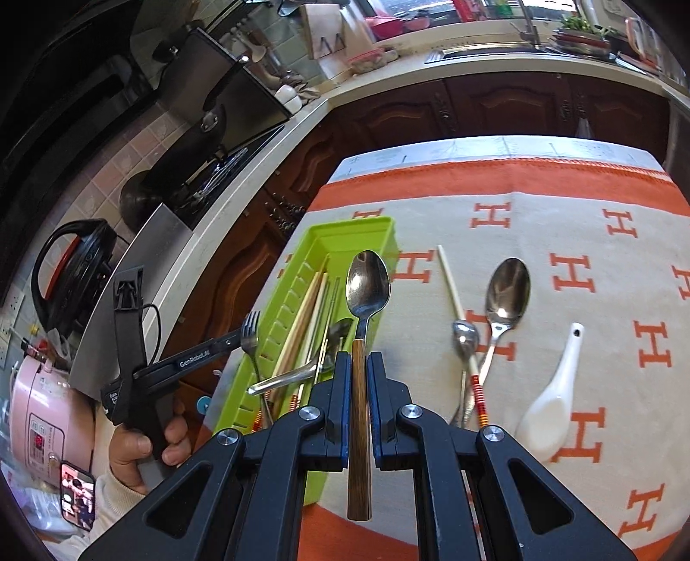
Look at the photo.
Prompt: Tell me which of point (359, 273) and point (480, 398) is more distant from the lens.
Response: I think point (480, 398).

Prompt: From the camera's viewpoint, is point (201, 417) closer in than point (479, 473)?
Response: no

Prompt: I need to know: is point (381, 297) over 20 centimeters from the camera?
Response: no

Prompt: So how far away from us is point (512, 350) in this picture?
Response: Its depth is about 19.4 centimeters.

Prompt: Not the pixel distance, the real one: how far is point (479, 473) from point (512, 350)?
Response: Just about 16.4 centimeters.

